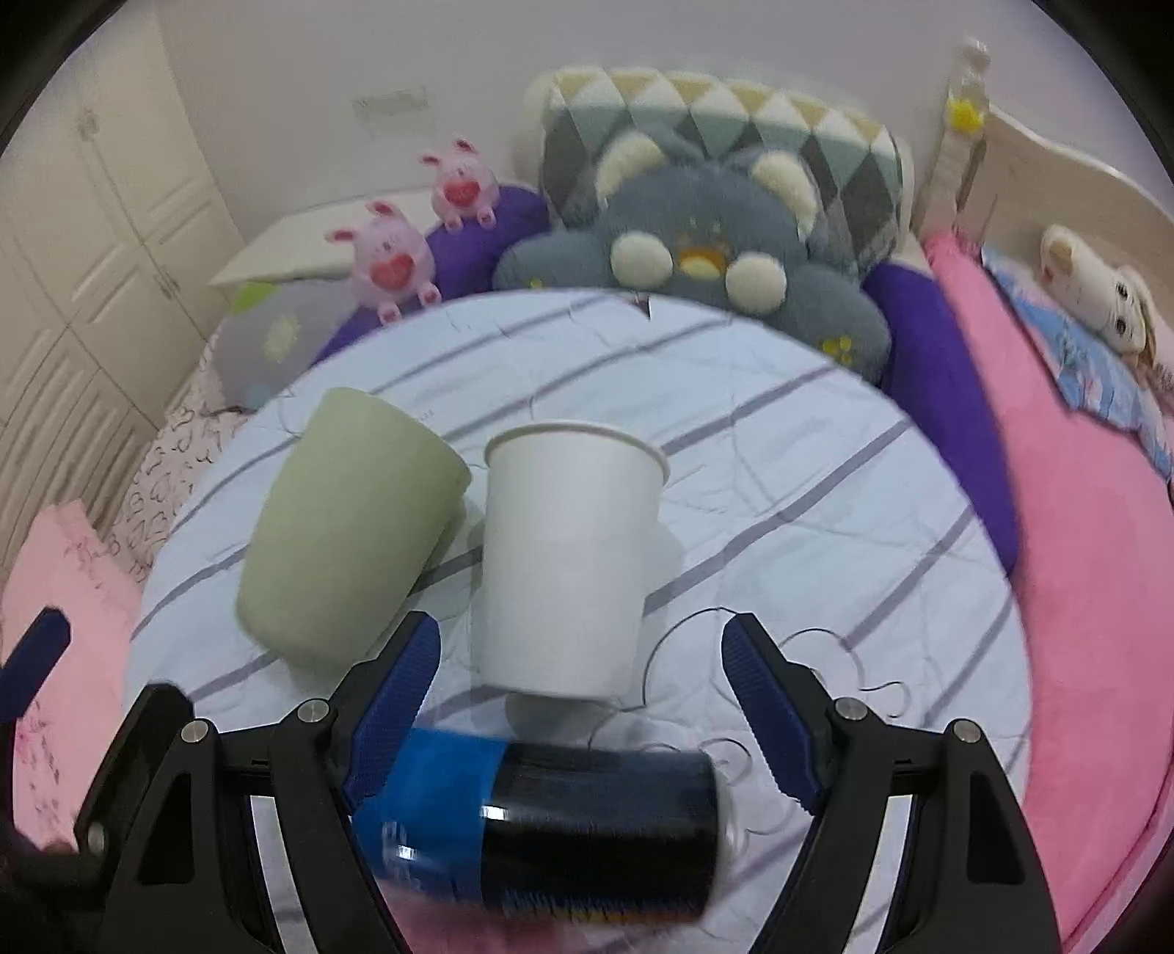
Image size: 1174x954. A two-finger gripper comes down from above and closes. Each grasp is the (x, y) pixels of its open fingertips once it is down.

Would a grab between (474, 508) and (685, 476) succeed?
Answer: Yes

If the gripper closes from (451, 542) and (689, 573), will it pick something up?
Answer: Yes

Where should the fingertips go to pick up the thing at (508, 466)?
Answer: [[461, 571], [676, 586]]

